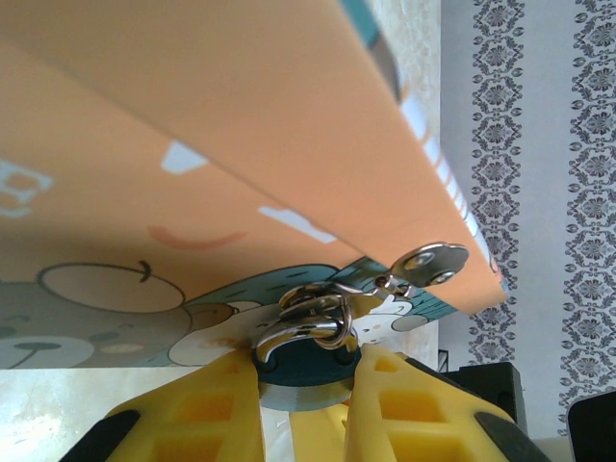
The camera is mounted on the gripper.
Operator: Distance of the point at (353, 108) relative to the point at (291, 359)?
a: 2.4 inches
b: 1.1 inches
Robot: a
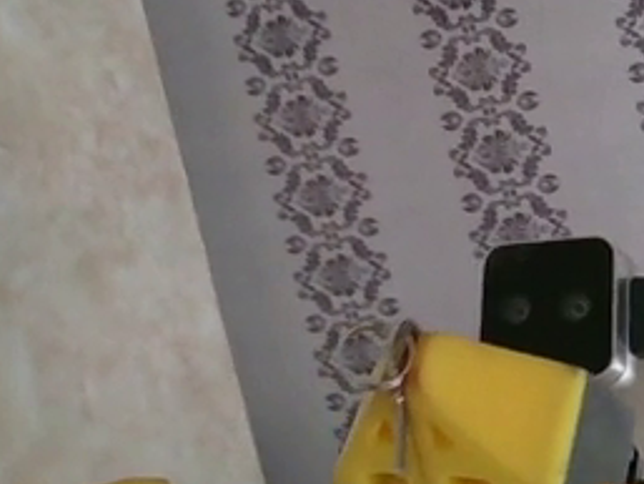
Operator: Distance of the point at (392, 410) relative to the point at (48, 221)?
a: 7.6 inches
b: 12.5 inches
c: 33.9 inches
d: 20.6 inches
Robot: b
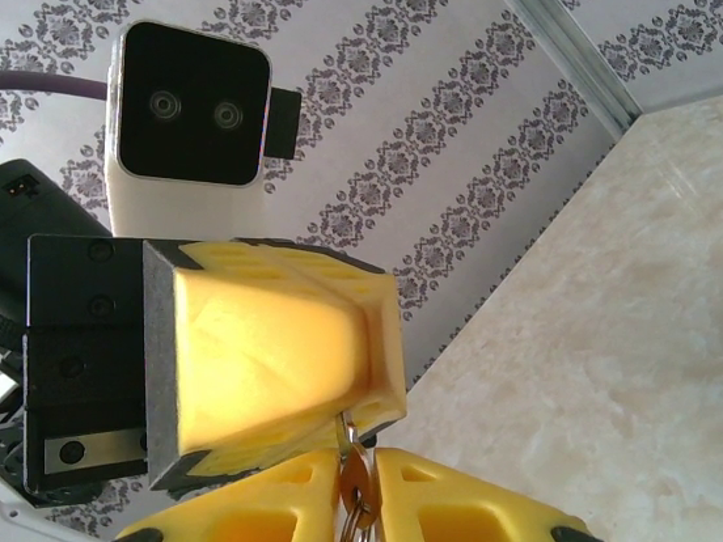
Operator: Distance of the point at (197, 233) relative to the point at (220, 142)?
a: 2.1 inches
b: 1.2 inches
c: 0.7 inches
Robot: b
